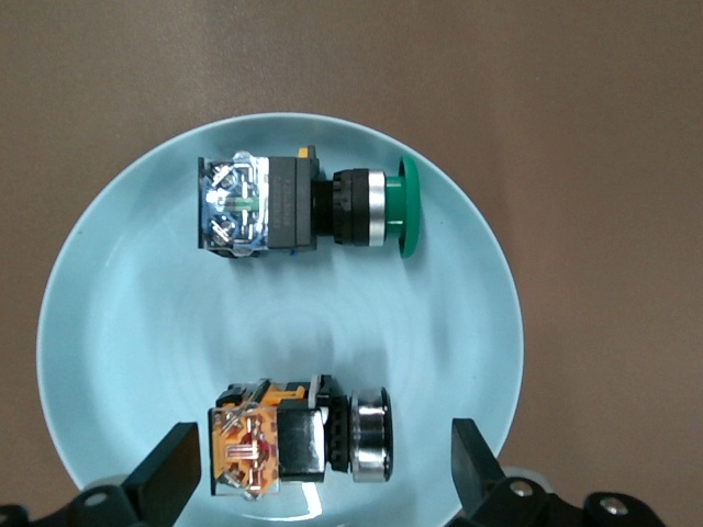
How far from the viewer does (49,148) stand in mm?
173

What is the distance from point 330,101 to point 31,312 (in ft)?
0.50

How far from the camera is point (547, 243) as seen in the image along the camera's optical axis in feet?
0.61

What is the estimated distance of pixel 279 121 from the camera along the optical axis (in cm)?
15.9

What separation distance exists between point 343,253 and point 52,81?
0.14 meters

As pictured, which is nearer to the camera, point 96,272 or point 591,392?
point 96,272

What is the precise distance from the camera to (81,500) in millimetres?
102

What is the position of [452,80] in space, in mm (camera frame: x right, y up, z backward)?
(42, 81, -182)

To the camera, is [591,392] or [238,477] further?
[591,392]

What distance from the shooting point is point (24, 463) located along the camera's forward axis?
0.579 ft

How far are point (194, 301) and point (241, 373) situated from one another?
0.118ft

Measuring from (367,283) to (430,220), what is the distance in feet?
0.12

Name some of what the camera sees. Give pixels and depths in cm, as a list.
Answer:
- light blue plate [133,328]: 17.4 cm
- orange switch [290,446]: 15.1 cm

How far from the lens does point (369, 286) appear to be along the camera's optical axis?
180 mm

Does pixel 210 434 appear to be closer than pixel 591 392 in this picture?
Yes

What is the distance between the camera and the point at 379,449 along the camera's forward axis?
6.08 inches

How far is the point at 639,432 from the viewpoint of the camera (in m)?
0.19

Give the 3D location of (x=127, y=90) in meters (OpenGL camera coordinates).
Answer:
(-0.093, 0.073, -0.174)
